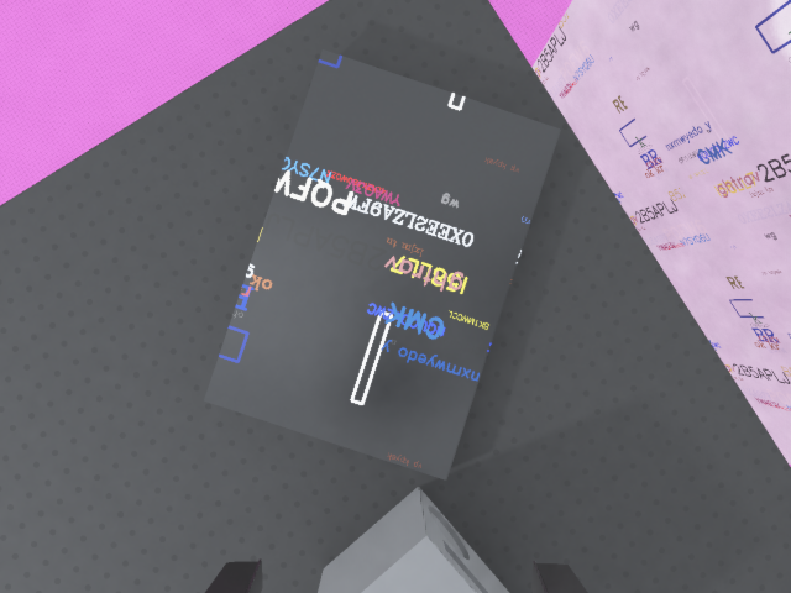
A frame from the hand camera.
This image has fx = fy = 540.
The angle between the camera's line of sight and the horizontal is 89°.
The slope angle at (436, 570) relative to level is 0°.
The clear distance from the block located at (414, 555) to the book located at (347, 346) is 13 millimetres.
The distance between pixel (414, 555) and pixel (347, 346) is 113 millimetres.
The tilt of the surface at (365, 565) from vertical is 0°.
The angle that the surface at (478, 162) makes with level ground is 0°.
